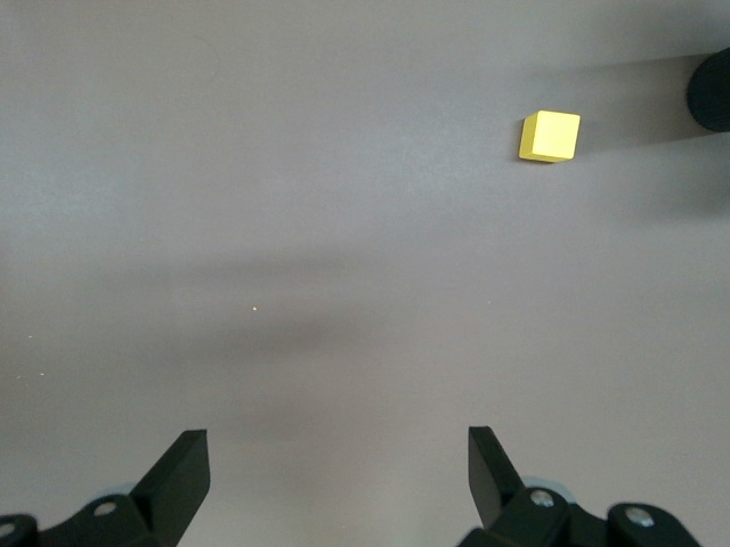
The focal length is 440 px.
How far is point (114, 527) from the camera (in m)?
0.097
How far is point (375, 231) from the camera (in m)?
0.571
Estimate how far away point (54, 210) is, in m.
0.569
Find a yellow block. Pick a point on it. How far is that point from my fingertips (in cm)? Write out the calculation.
Where the fingertips would meet: at (338, 435), depth ~ 16.4 cm
Yellow block: at (549, 131), depth ~ 50.2 cm
Ahead = object depth - fingertip depth = 50.2 - 16.4 = 33.8 cm
Right of the fingertips ~ 21.8 cm
Down from the fingertips ~ -22.4 cm
Total distance = sqrt(ahead**2 + right**2 + down**2) = sqrt(33.8**2 + 21.8**2 + (-22.4)**2) = 46.0 cm
